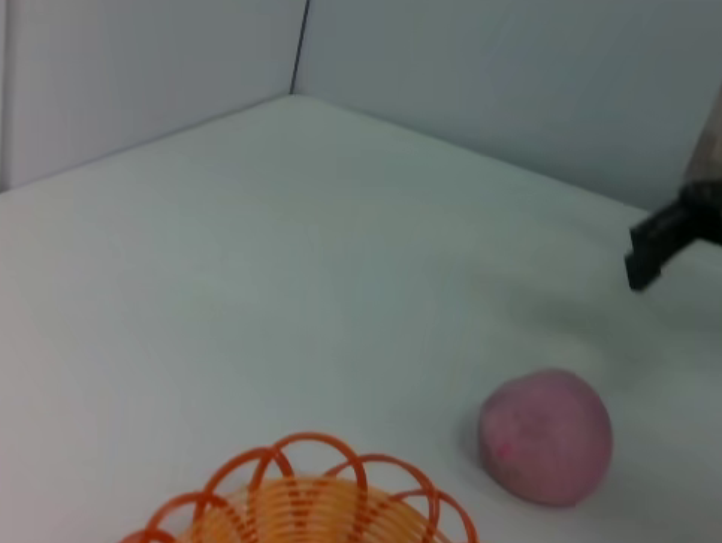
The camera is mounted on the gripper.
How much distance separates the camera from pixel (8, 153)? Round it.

It's about 57 centimeters away.

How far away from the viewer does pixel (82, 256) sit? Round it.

Roughly 53 centimeters from the viewpoint.

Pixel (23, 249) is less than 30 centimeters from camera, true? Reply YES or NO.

NO

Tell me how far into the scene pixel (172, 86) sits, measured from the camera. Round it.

Close to 71 centimeters.

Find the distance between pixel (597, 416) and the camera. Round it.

Looks like 42 centimeters.

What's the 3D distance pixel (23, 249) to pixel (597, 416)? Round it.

About 33 centimeters, straight-line.

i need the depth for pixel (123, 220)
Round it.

59 centimeters.

